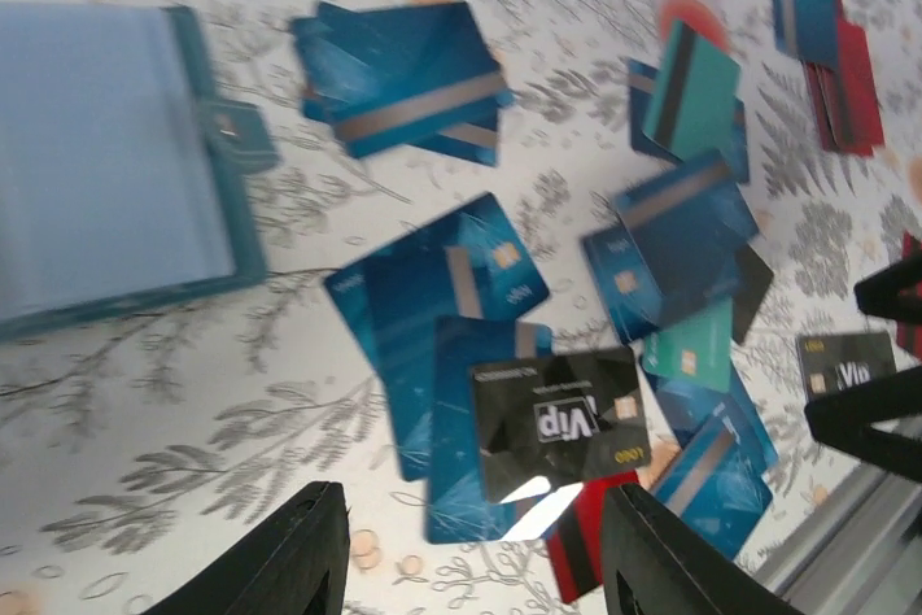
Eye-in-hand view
(1) Going by the picture, should the red card located at (912, 343) be shifted left or right to make it less off-centre?
Solution: Left
(2) Which of the blue credit card located at (473, 227) or the black Vip card located at (562, 424) would a wiper moving upward from the image's bottom border reach sooner?
Solution: The black Vip card
(3) In which direction, leftward or rightward from the camera, would a sideways sweep of the blue credit card located at (473, 227) bring it into contact with the red card located at (912, 343)?
Solution: Rightward
(4) If objects in the photo were listed from top to bottom, which of the blue credit card located at (473, 227) or the black Vip card located at (562, 424) would come later?
Solution: The black Vip card
(5) In the camera image, which way should you move to go from the blue credit card located at (473, 227) toward the teal card located at (687, 350), left or right?
Solution: Right
